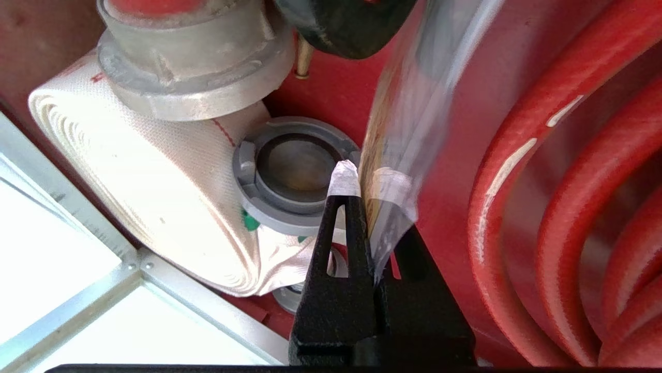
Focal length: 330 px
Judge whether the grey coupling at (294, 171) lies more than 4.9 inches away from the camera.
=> yes
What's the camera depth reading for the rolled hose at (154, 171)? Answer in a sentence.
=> Looking through the camera, the rolled hose at (154, 171) is about 9 inches away.
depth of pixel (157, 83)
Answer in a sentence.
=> Along the camera's viewing axis, pixel (157, 83) is 6 inches out.
